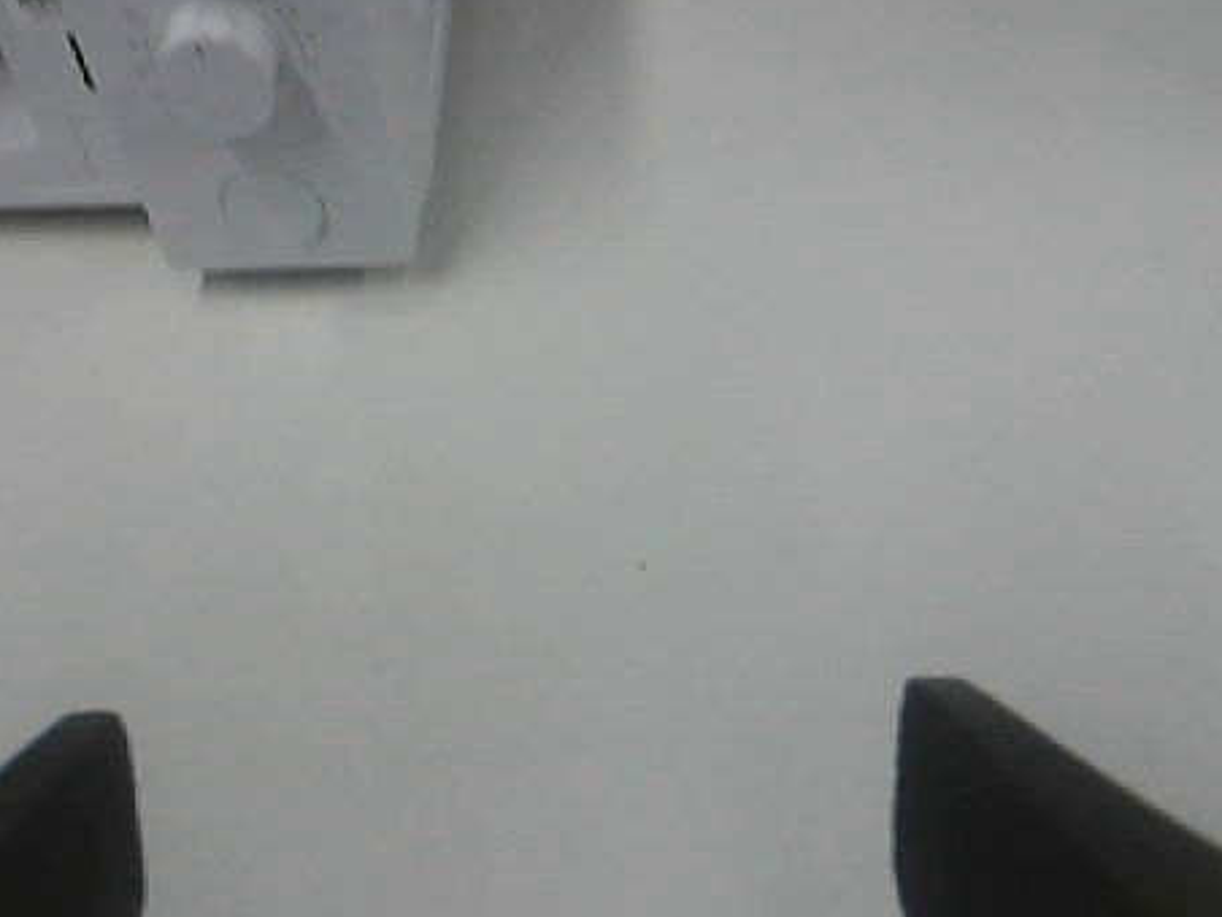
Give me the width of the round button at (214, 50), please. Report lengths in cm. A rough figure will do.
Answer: Around 3 centimetres.
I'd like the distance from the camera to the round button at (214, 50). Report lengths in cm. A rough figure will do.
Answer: Around 39 centimetres.
